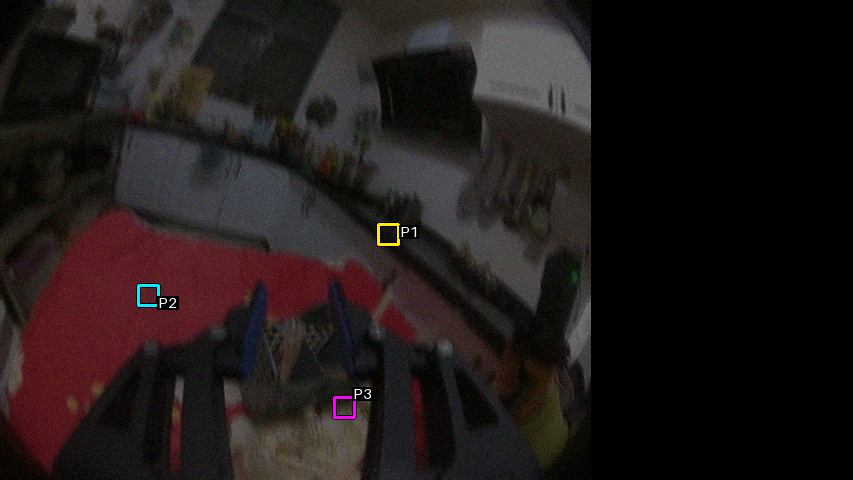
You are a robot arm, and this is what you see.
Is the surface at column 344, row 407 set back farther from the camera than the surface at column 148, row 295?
Nope
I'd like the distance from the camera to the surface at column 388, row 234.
About 718 mm
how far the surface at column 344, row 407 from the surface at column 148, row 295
About 361 mm
